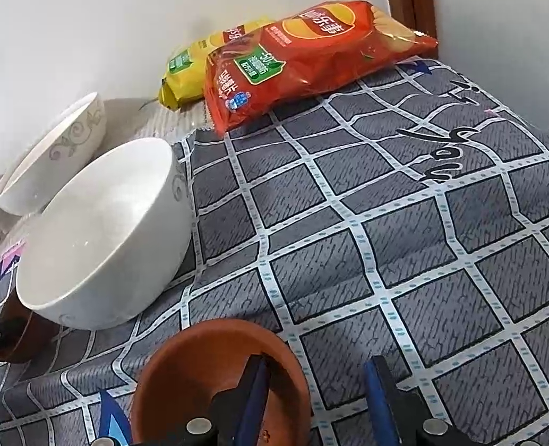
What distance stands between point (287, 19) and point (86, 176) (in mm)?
215

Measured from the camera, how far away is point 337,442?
0.098 metres

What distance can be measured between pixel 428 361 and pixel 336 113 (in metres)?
0.200

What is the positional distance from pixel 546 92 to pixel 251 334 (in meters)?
0.387

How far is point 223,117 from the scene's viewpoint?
0.783 feet

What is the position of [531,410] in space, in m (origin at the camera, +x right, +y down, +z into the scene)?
(0.093, 0.064, 0.076)

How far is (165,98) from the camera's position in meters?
0.332

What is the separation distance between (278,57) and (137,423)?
25.3cm

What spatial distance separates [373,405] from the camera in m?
0.085

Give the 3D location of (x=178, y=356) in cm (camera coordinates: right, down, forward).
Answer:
(-3.9, 5.1, 11.7)

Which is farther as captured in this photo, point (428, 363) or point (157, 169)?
point (157, 169)

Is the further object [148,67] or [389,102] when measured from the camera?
[148,67]

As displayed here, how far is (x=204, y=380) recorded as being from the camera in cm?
11.6

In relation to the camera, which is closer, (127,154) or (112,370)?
(112,370)

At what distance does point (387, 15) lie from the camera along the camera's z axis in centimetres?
24.3

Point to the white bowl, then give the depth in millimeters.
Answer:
(109, 238), 207 millimeters

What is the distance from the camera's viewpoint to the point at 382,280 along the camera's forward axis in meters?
0.135

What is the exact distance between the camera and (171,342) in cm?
11.8
